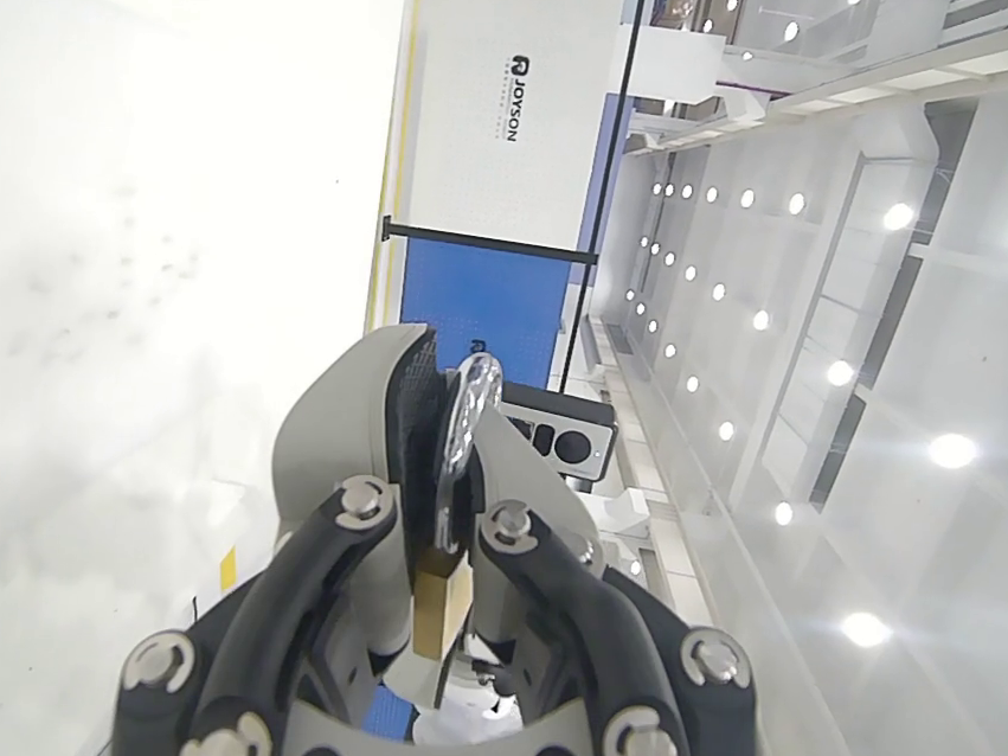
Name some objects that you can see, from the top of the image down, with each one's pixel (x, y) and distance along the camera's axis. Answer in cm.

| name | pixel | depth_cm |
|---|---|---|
| blue barrier panel | [511, 305] | 317.3 |
| ceiling light | [951, 450] | 628.7 |
| ceiling light | [865, 629] | 684.0 |

